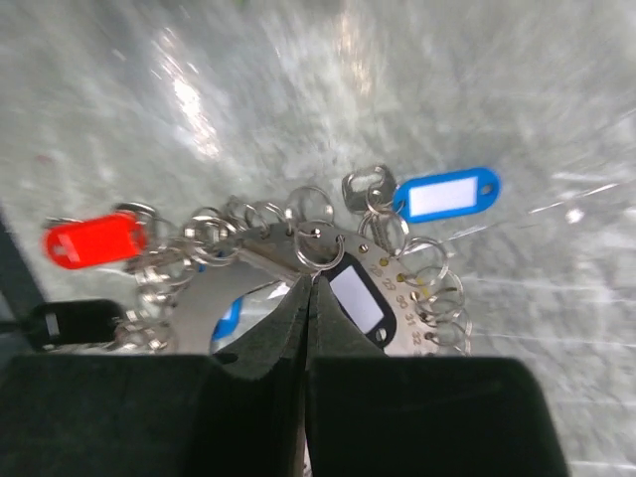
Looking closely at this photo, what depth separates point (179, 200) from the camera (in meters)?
0.180

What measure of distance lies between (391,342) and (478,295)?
49 mm

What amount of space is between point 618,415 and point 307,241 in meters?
0.194

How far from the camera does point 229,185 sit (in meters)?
0.179

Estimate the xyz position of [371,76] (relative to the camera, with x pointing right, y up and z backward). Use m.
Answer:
(0.020, 0.070, -0.169)

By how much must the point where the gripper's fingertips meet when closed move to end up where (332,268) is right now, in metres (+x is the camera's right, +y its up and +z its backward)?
(0.009, 0.004, -0.030)

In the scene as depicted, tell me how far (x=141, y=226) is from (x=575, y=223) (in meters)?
0.206

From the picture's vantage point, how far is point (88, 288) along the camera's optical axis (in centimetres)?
18.9

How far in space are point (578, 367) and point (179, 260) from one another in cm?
21.1

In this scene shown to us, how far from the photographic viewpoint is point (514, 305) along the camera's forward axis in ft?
0.637

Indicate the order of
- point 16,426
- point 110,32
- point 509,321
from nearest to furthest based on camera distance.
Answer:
point 16,426, point 110,32, point 509,321

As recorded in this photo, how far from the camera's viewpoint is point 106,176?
177mm

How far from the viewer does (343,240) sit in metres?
0.181

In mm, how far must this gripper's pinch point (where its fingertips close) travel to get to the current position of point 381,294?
47

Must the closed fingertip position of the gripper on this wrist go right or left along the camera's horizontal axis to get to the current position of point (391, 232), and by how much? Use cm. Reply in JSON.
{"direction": "right", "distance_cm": 3.6}

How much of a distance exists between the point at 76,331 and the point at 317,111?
0.523 ft

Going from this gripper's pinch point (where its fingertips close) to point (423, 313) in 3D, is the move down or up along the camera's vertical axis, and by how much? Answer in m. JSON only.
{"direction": "down", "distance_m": 0.020}

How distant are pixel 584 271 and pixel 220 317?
0.181 meters

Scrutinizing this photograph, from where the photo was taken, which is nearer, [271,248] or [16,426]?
[16,426]

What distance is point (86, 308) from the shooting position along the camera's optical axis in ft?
0.625

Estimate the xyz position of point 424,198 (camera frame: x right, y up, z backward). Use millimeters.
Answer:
(46, 18, -180)

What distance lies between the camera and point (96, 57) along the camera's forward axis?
166 millimetres

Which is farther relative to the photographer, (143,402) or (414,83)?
(414,83)

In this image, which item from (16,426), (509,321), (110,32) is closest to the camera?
(16,426)

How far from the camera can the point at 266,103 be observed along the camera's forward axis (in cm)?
17.1

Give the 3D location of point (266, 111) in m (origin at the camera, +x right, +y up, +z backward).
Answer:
(-0.026, 0.055, -0.172)
